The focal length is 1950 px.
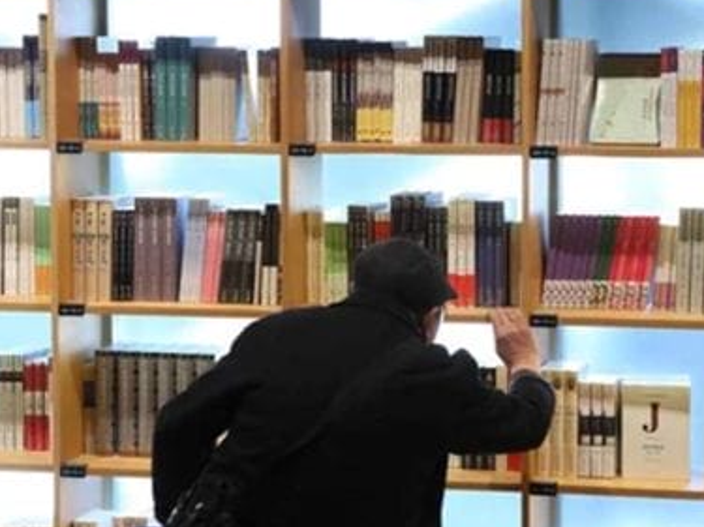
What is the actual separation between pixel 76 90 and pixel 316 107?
70 cm

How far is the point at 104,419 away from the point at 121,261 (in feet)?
1.50

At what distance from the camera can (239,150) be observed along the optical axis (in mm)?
5358

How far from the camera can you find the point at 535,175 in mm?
5324

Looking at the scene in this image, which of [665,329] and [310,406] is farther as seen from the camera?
[665,329]

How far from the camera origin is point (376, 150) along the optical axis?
5.29 meters

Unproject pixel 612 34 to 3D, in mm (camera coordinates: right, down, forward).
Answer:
(741, -650, 5513)

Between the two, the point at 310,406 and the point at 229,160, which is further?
the point at 229,160

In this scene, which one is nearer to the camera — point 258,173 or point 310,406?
point 310,406

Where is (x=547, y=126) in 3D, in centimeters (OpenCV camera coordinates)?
(52, -36, 518)

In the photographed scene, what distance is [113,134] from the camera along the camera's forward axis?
5.48 m

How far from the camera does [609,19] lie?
5.51 metres

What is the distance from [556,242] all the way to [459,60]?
0.56 m

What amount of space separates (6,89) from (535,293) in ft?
5.25

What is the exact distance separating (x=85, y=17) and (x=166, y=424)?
6.74 ft

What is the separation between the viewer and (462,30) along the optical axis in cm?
562

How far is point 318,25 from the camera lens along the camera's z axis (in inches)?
218

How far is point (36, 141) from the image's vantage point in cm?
547

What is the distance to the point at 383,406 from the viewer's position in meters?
3.77

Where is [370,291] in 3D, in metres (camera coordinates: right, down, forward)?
(0.04, 0.06, 3.96)

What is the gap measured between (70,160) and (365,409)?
6.64 feet
